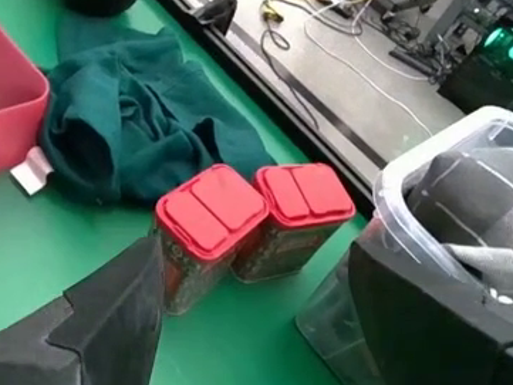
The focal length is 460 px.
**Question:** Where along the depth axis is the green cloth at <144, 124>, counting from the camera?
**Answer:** Approx. 14.5 inches

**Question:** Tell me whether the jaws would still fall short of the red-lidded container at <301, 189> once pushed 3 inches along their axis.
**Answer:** Yes

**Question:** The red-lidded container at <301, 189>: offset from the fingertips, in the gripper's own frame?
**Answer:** Right 1.8 inches, down 2.4 inches, forward 7.5 inches

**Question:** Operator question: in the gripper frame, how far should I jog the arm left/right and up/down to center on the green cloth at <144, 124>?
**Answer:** Left 2.7 inches, down 1.4 inches

